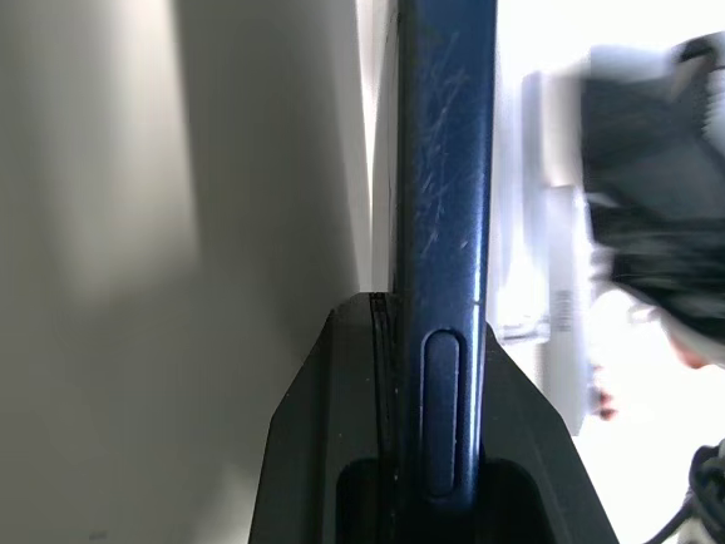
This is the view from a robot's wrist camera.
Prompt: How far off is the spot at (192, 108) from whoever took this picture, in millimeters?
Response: 91 millimeters

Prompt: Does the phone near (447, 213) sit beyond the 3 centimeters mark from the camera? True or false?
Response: true

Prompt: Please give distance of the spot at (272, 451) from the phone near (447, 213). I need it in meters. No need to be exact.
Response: 0.04 meters

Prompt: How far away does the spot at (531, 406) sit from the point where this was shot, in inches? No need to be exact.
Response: 3 inches

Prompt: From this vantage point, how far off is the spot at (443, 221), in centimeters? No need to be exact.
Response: 6 centimeters

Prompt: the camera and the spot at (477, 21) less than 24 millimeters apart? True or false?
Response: false

